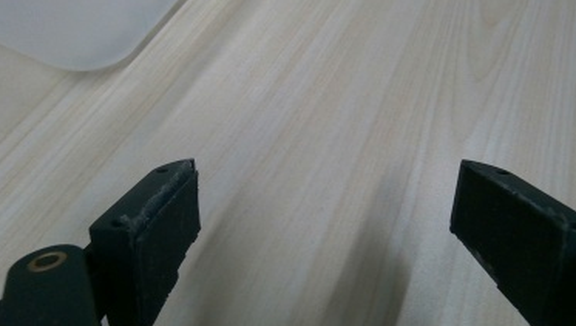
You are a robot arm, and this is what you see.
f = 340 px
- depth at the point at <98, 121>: 13.0 cm
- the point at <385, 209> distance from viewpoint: 12.5 cm
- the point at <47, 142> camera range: 12.4 cm
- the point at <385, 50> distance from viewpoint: 16.2 cm
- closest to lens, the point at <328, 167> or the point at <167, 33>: the point at <328, 167>
